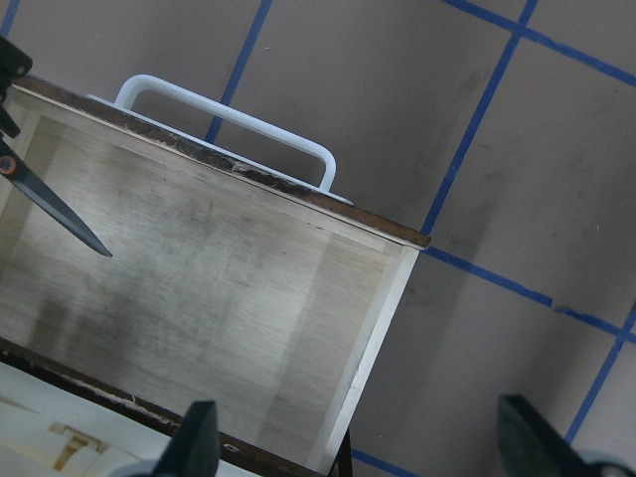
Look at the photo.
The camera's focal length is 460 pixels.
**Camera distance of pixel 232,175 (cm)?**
31.1 cm

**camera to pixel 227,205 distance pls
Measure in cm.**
37.2 cm

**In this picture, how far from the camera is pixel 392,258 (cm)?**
36.1 cm

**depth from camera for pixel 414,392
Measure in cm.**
49.6 cm

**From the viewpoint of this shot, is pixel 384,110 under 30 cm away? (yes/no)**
no

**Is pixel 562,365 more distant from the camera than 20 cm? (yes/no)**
yes

